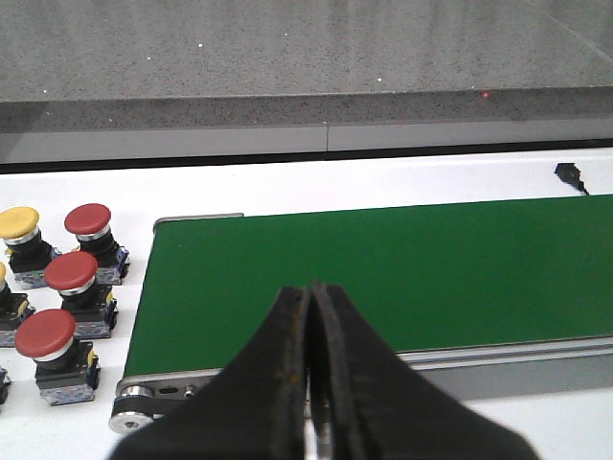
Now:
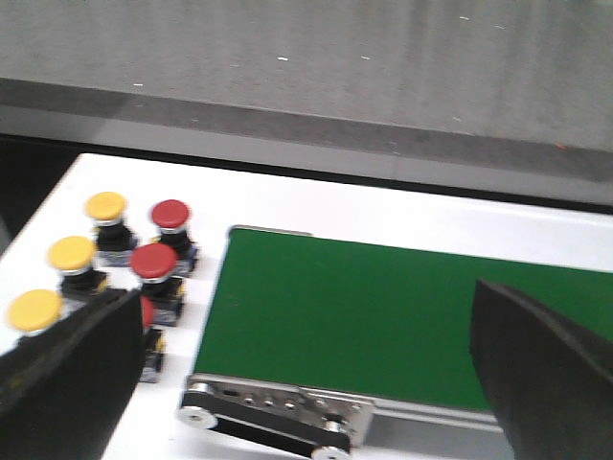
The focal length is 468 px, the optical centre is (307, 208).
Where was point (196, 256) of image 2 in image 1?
[127, 261]
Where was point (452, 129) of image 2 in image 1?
[376, 91]
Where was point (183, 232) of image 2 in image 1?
[105, 236]
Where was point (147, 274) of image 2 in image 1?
[64, 285]
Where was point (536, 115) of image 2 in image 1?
[458, 66]
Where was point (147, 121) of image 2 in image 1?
[60, 128]
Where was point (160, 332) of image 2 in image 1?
[90, 344]
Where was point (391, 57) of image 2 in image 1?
[310, 31]
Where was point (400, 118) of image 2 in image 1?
[323, 87]
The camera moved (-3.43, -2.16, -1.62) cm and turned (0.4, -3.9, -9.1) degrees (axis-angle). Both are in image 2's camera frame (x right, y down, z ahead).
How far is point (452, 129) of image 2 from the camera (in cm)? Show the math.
Same point in image 1: (376, 91)
Lens distortion: small
Corrected for the turn = (376, 91) rotated by (-0.4, 3.9, 9.1) degrees = (426, 108)
Parallax in x = 426 − 452 = -26 px
Pixels from centre = 426 − 307 = 119 px
Depth = (focal length × move right − pixels from centre × move ahead) / parallax = (468 × (-3.43) − 119 × (-1.62)) / (-26) = (-1605.24 − (-192.78)) / (-26) = -1412.46 / (-26) = 54.3 cm
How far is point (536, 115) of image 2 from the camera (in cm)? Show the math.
Same point in image 1: (458, 66)
Lens distortion: small
Corrected for the turn = (458, 66) rotated by (-0.4, 3.9, 9.1) degrees = (515, 95)
Parallax in x = 515 − 536 = -21 px
Pixels from centre = 515 − 307 = 208 px
Depth = (focal length × move right − pixels from centre × move ahead) / parallax = (468 × (-3.43) − 208 × (-1.62)) / (-21) = (-1605.24 − (-336.96)) / (-21) = -1268.28 / (-21) = 60.4 cm
